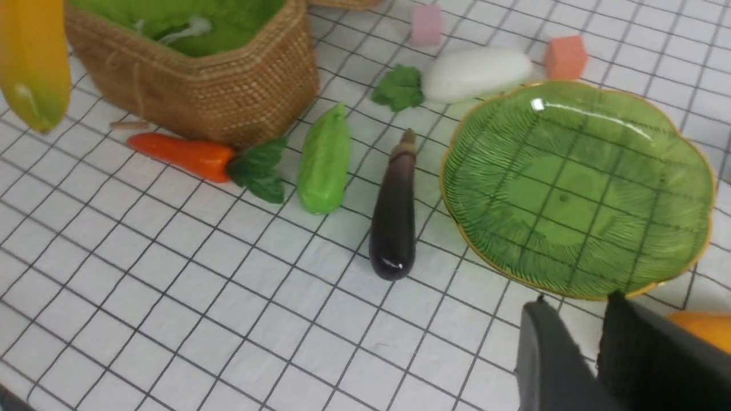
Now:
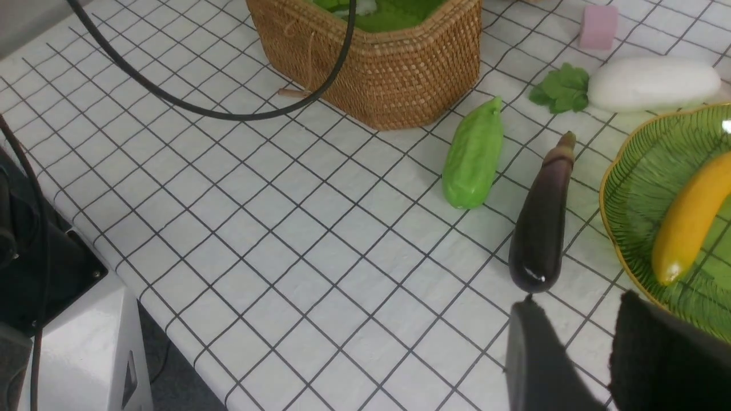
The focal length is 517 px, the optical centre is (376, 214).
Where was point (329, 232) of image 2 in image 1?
[190, 261]
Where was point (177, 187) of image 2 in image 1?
[16, 244]
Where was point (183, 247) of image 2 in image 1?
[32, 308]
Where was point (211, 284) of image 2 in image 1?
[69, 342]
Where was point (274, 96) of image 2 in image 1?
[114, 130]
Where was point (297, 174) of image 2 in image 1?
[148, 207]
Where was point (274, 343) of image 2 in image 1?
[148, 388]
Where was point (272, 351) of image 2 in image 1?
[147, 397]
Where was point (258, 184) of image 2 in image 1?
[106, 225]
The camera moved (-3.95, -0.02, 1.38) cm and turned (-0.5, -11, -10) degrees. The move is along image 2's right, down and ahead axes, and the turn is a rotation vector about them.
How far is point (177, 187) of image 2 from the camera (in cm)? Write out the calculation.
Match in image 1: (16, 244)
Lens distortion: small
Corrected for the turn = (16, 244) rotated by (0.5, 11, 10) degrees = (148, 188)
Shift in x = 148 − 177 = -29 px
Pixels from centre = 148 − 376 = -228 px
Depth = (focal length × move right − pixels from centre × move ahead) ÷ shift = (517 × (-3.95) − (-228) × 1.38) ÷ (-29) = (-2042.15 − (-314.64)) ÷ (-29) = -1727.51 ÷ (-29) = 59.6 cm
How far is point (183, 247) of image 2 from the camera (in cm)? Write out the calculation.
Match in image 1: (32, 308)
Lens distortion: small
Corrected for the turn = (32, 308) rotated by (0.5, 11, 10) degrees = (151, 247)
Shift in x = 151 − 183 = -32 px
Pixels from centre = 151 − 376 = -225 px
Depth = (focal length × move right − pixels from centre × move ahead) ÷ shift = (517 × (-3.95) − (-225) × 1.38) ÷ (-32) = (-2042.15 − (-310.5)) ÷ (-32) = -1731.65 ÷ (-32) = 54.1 cm
